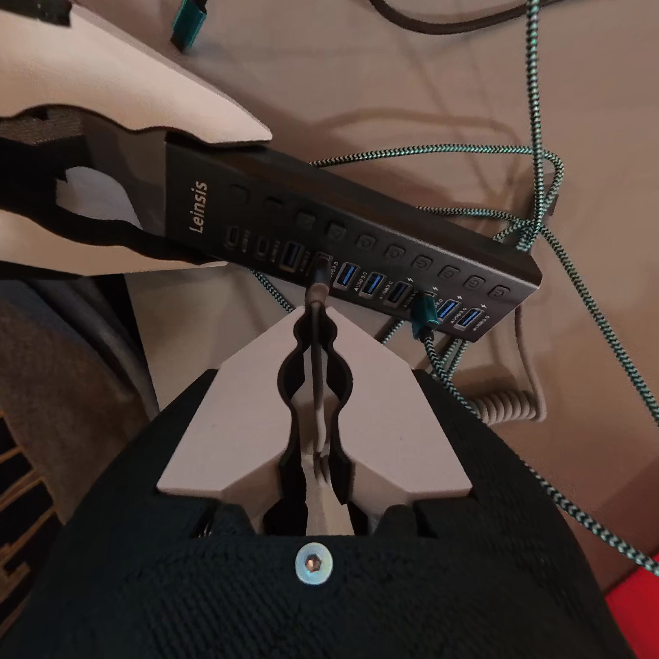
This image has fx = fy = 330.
From where this photo was taken, how far away is the loose teal plug seen at (x=188, y=25)? Use cm. Tell me briefly. Answer: Close to 15.8 cm.
Which is nearer to us in this shot, the beige table seen at (x=518, y=94) or point (x=216, y=534)? Tell me briefly. Answer: Point (x=216, y=534), I think.
What's nearer the camera in this picture, point (x=192, y=164) or point (x=358, y=147)? Tell me briefly. Answer: That would be point (x=192, y=164).
